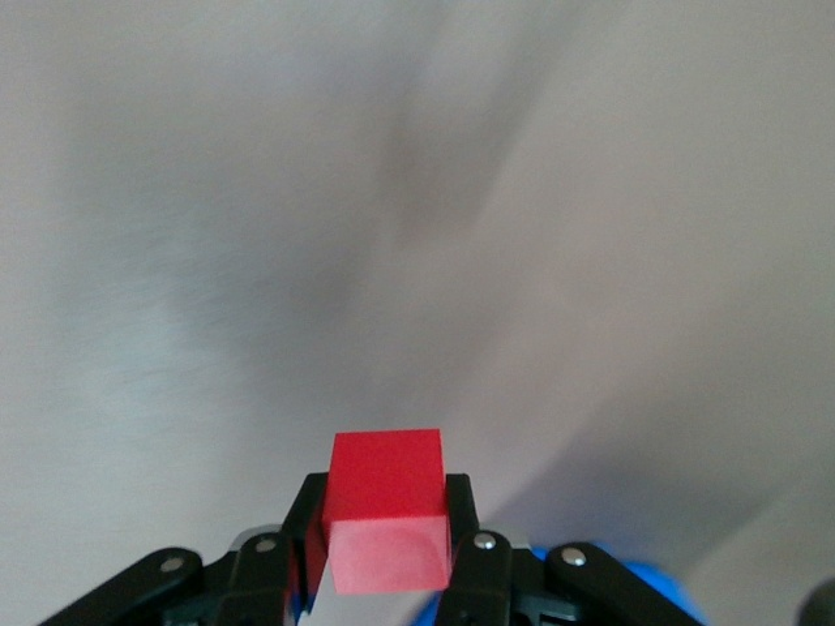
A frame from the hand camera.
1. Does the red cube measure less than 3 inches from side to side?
Yes
